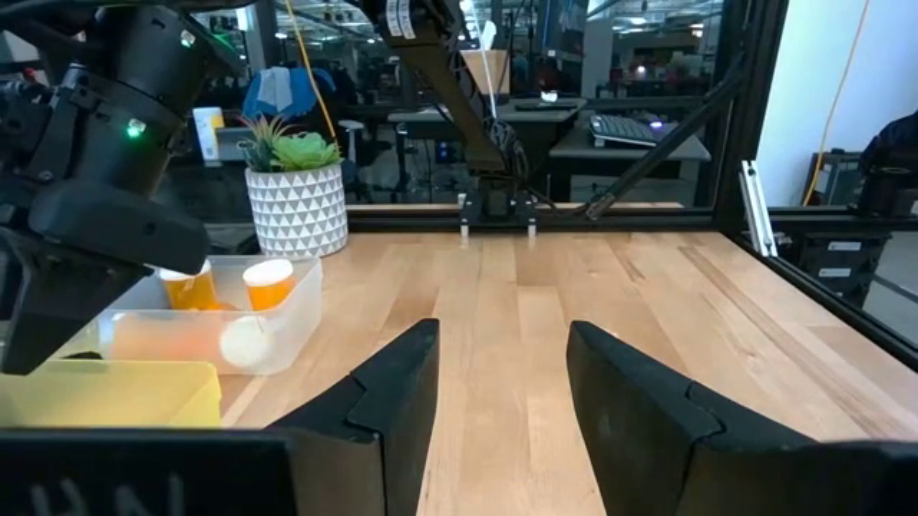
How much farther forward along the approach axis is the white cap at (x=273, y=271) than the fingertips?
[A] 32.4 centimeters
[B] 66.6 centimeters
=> A
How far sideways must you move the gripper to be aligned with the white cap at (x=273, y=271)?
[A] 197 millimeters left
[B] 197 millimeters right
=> A
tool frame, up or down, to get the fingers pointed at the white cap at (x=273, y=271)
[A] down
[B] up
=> A
